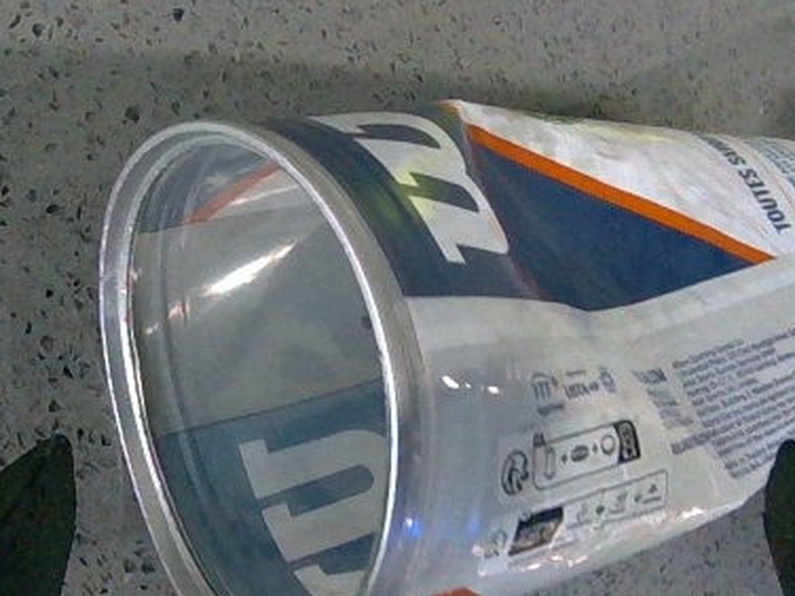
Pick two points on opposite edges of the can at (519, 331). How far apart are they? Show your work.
Physical size ≈ 8.0 cm
Edges: (447, 103), (593, 564)
Apparent size = √((593 - 447)² + (564 - 103)²) = 484 px
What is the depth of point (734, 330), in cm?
16.7
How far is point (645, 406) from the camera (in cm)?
13.7
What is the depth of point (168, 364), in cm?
15.3
